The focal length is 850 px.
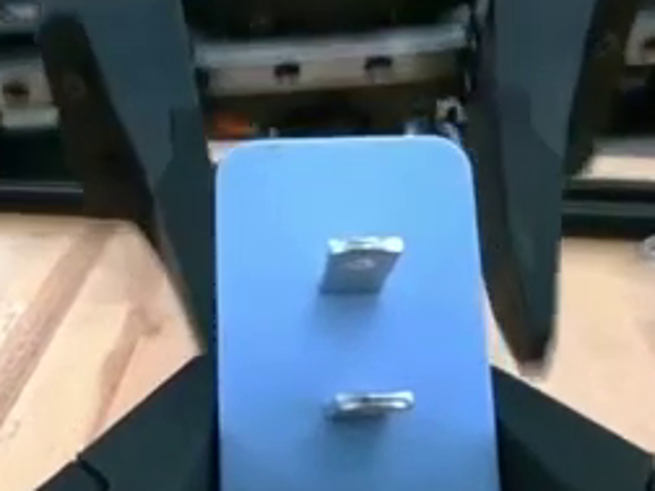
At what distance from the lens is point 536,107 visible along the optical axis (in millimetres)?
156

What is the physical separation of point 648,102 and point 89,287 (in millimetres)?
389

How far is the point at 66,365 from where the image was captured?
437mm

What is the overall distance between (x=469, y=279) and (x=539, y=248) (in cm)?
5.4

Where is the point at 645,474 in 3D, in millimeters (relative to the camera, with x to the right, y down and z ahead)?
(27, 20, 74)

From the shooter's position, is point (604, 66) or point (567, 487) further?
point (604, 66)

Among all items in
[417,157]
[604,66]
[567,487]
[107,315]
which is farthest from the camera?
[107,315]

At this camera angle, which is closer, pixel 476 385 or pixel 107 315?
pixel 476 385

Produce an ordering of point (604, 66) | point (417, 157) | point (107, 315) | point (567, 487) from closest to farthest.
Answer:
point (567, 487)
point (417, 157)
point (604, 66)
point (107, 315)

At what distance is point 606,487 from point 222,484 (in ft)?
0.119

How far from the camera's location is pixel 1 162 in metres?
0.199

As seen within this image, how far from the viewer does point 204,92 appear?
7.31 inches

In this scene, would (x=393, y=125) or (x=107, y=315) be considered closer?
(x=393, y=125)

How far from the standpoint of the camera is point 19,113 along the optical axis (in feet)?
0.607

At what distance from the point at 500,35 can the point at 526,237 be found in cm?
4.3

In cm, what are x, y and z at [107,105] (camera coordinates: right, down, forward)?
(-4.1, -2.6, 15.4)

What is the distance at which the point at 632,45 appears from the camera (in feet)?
0.634

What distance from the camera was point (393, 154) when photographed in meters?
0.094

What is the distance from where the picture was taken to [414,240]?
0.092 meters

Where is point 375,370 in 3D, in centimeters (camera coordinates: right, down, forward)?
(0.5, 1.3, 8.8)

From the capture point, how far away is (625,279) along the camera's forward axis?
22.12 inches

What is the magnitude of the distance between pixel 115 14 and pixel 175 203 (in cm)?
4.1
